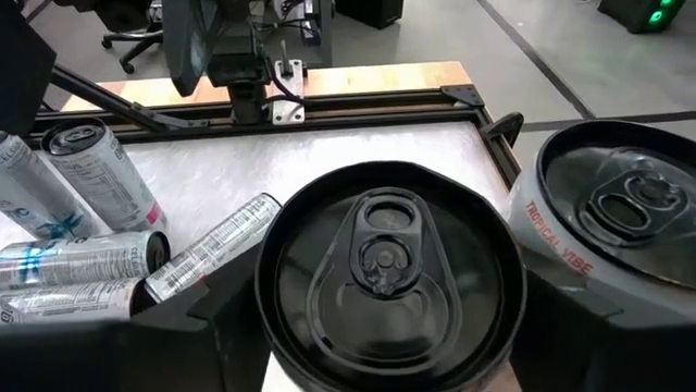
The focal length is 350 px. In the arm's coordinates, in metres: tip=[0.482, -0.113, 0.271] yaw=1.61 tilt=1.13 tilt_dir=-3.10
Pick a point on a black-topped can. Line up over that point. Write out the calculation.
Black-topped can: pixel (389, 270)
Going straight down, the gripper lands at: (380, 254)
Error right in the picture ≈ -0.001 m
Error up in the picture ≈ -0.020 m
Picture right, in the arm's axes = (cos(yaw), sin(yaw)) = (cos(1.61), sin(1.61)) = (-0.039, 0.999)
Picture up, in the arm's axes = (-sin(yaw), cos(yaw)) = (-0.999, -0.039)
Move = error right × picture right + error up × picture up = -0.001 × (-0.039, 0.999) + (-0.020) × (-0.999, -0.039) = (0.020, 0.000) m
New position = tip + move = (0.482, -0.113) + (0.020, 0.000) = (0.502, -0.113) m
Length of the move = √(0.020² + 0.000²) = 0.02000 m
Already lined up (within 0.02 m)? 0.02000 ≥ 0.02, so no
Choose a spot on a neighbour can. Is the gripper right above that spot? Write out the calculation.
Neighbour can: pixel (110, 299)
Going straight down, the gripper lands at: (380, 254)
Error right in the picture ≈ -0.230 m
Error up in the picture ≈ 0.093 m (as if seen from straight overhead; perspective puts the point's pixel below the landing spot)
Picture right, in the arm's axes = (cos(yaw), sin(yaw)) = (cos(1.61), sin(1.61)) = (-0.039, 0.999)
Picture up, in the arm's axes = (-sin(yaw), cos(yaw)) = (-0.999, -0.039)
Move = error right × picture right + error up × picture up = -0.230 × (-0.039, 0.999) + 0.093 × (-0.999, -0.039) = (-0.084, -0.233) m
New position = tip + move = (0.482, -0.113) + (-0.084, -0.233) = (0.398, -0.346) m
Length of the move = √((-0.084)² + (-0.233)²) = 0.248 m
Lined up (within 0.02 m)? 0.248 ≥ 0.02, so no
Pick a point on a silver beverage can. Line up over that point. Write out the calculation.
Silver beverage can: pixel (39, 205)
Going straight down, the gripper lands at: (380, 254)
Error right in the picture ≈ -0.330 m
Error up in the picture ≈ 0.182 m
Picture right, in the arm's axes = (cos(yaw), sin(yaw)) = (cos(1.61), sin(1.61)) = (-0.039, 0.999)
Picture up, in the arm's axes = (-sin(yaw), cos(yaw)) = (-0.999, -0.039)
Move = error right × picture right + error up × picture up = -0.330 × (-0.039, 0.999) + 0.182 × (-0.999, -0.039) = (-0.169, -0.337) m
New position = tip + move = (0.482, -0.113) + (-0.169, -0.337) = (0.313, -0.450) m
Length of the move = √((-0.169)² + (-0.337)²) = 0.377 m
Already lined up (within 0.02 m)? 0.377 ≥ 0.02, so no
